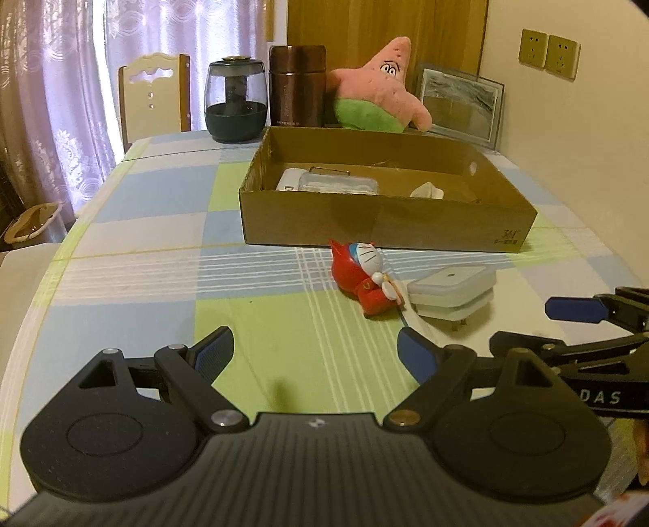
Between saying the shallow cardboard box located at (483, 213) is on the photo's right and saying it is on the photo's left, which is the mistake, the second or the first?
the second
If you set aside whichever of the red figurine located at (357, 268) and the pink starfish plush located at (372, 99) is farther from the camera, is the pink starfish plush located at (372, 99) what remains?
no
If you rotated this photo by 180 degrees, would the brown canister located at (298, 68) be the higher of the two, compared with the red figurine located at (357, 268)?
no
